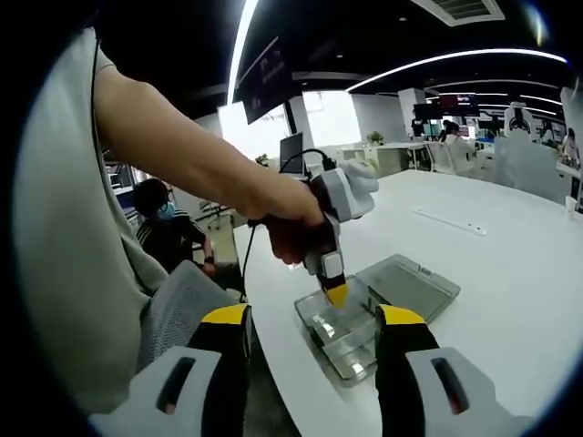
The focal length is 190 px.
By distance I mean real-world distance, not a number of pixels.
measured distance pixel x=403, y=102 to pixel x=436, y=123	2.59 m
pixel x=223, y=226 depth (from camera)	3.55 m
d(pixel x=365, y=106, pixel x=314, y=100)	1.62 m
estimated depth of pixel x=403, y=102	4.59 m
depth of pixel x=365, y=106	4.88 m
